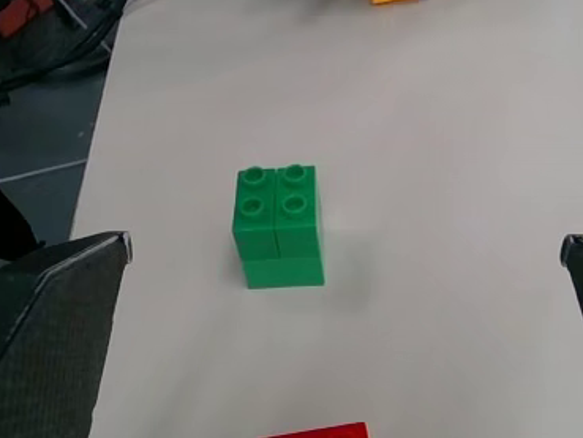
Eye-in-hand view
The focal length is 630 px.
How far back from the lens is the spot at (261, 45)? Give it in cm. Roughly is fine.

37 centimetres

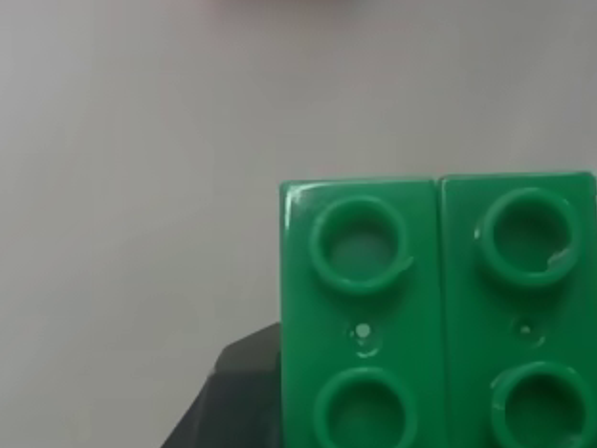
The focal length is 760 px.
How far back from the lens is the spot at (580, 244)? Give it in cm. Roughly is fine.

7 centimetres

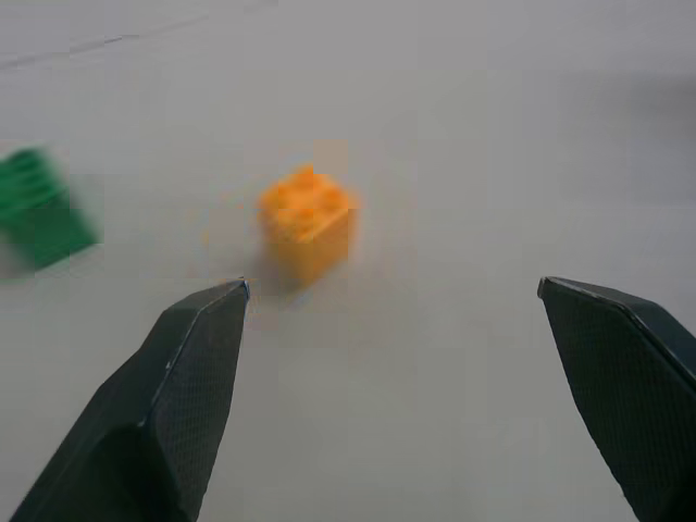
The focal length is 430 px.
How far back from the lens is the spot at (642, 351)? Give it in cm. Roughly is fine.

7 centimetres

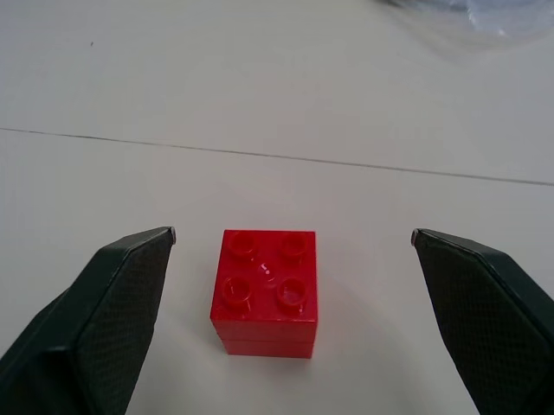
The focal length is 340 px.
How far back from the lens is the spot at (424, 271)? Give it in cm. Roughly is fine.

9 centimetres

